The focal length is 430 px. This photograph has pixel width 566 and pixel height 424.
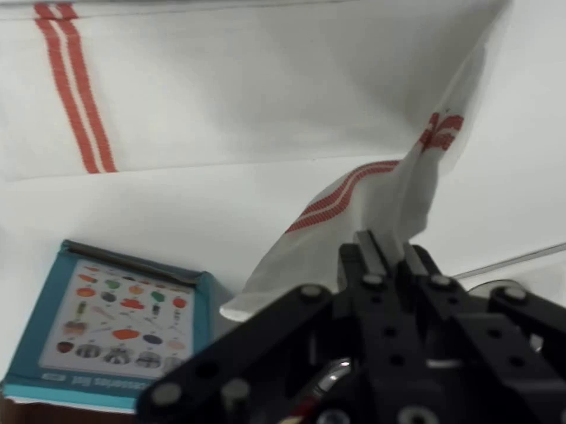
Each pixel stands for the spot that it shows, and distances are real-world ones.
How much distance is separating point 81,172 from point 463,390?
36.3cm

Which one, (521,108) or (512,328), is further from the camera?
(521,108)

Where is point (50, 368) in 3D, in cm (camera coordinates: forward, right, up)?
(33.0, -17.3, -11.7)

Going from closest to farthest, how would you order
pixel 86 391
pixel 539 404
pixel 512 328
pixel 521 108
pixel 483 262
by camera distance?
pixel 539 404 < pixel 512 328 < pixel 86 391 < pixel 521 108 < pixel 483 262

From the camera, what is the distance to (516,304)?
0.377 feet

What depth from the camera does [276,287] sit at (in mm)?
200

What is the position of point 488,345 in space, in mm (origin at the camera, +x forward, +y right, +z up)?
(93, 45, -29)

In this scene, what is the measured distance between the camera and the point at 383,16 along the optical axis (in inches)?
12.54

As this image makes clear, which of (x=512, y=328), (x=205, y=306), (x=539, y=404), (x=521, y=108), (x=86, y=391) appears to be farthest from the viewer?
(x=205, y=306)

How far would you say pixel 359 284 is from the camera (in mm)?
128

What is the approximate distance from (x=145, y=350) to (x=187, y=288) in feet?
0.310

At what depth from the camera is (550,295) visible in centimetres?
54.9

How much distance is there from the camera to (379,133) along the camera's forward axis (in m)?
0.383

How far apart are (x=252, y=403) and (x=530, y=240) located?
49.7 cm

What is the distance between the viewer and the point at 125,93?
336mm

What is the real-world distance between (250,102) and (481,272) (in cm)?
34.2

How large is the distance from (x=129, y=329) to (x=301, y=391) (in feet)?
1.000

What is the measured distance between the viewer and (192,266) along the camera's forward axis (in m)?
0.464

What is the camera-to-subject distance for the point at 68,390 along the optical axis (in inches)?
12.61

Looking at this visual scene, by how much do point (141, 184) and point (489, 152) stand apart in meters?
0.325

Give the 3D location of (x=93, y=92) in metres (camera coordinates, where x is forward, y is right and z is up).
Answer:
(0.333, -0.143, 0.091)

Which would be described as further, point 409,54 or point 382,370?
point 409,54

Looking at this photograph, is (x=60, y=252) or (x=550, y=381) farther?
(x=60, y=252)
